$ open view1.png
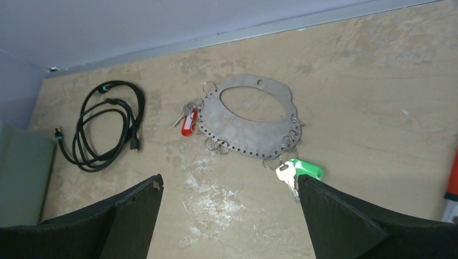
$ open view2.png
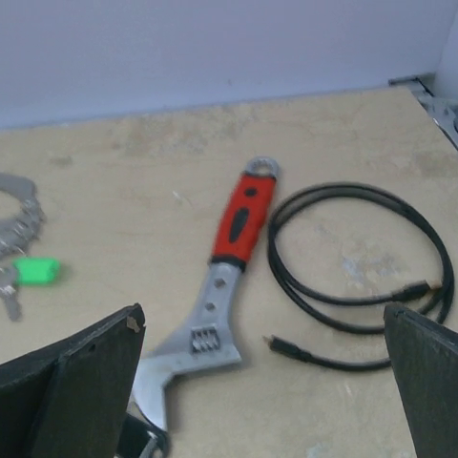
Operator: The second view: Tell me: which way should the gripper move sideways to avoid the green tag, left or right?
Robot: right
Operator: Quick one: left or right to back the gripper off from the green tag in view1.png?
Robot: left
